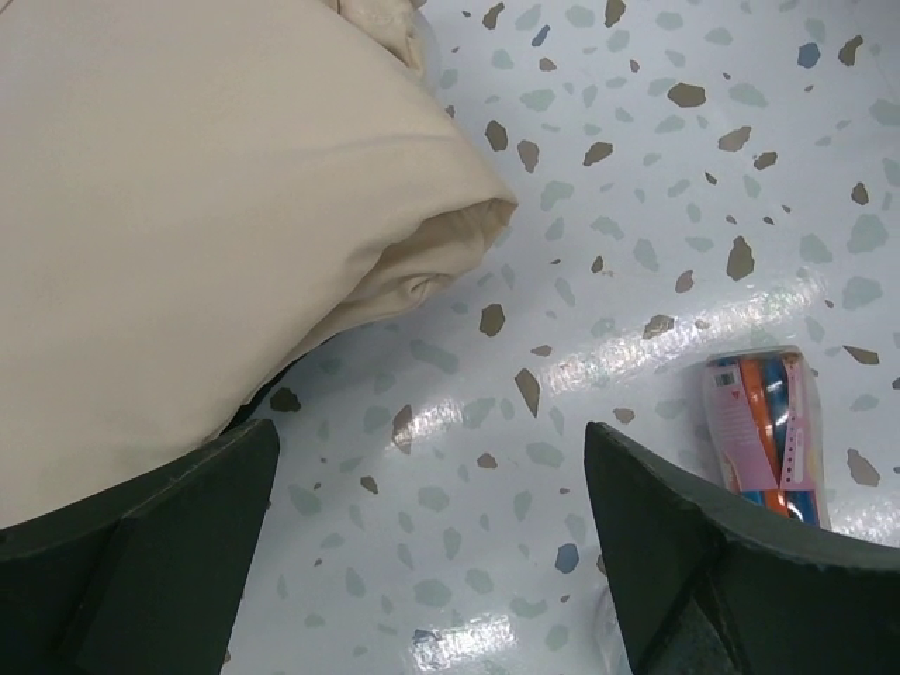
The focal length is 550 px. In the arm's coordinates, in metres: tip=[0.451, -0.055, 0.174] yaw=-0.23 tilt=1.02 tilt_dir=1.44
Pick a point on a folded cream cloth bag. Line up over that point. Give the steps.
Folded cream cloth bag: pixel (182, 210)
Where the gripper would land: (487, 435)
Gap right in the image ≈ -0.088 m
Gap up in the image ≈ 0.074 m
Image right, in the arm's axes = (cos(yaw), sin(yaw)) = (cos(-0.23), sin(-0.23)) = (0.974, -0.228)
Image up, in the arm's axes = (-sin(yaw), cos(yaw)) = (0.228, 0.974)
Move = gap right · image right + gap up · image up = -0.088 · (0.974, -0.228) + 0.074 · (0.228, 0.974) = (-0.069, 0.092) m
Target = tip + move = (0.451, -0.055) + (-0.069, 0.092) = (0.382, 0.037) m
Length of the move = √((-0.069)² + 0.092²) = 0.115 m
Lined up to begin with (within 0.02 m)? 0.115 ≥ 0.02, so no
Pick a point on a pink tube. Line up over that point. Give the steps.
Pink tube: pixel (772, 436)
Where the gripper would land: (487, 435)
Gap right in the image ≈ 0.133 m
Gap up in the image ≈ -0.003 m
Image right, in the arm's axes = (cos(yaw), sin(yaw)) = (cos(-0.23), sin(-0.23)) = (0.974, -0.228)
Image up, in the arm's axes = (-sin(yaw), cos(yaw)) = (0.228, 0.974)
Move = gap right · image right + gap up · image up = 0.133 · (0.974, -0.228) + (-0.003) · (0.228, 0.974) = (0.129, -0.033) m
Target = tip + move = (0.451, -0.055) + (0.129, -0.033) = (0.580, -0.088) m
Length of the move = √(0.129² + (-0.033)²) = 0.133 m
Lined up to begin with (within 0.02 m)? 0.133 ≥ 0.02, so no
